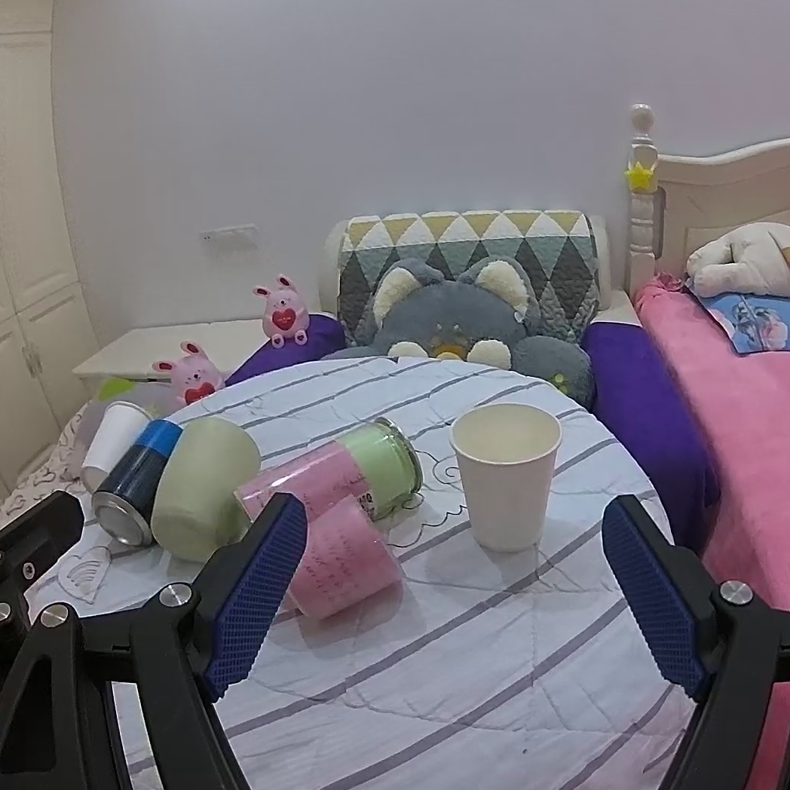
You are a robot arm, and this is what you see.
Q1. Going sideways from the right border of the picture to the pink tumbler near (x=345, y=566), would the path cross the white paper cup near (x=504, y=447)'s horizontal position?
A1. yes

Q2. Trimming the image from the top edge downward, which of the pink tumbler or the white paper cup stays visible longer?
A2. the pink tumbler

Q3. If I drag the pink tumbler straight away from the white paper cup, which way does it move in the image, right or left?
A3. left

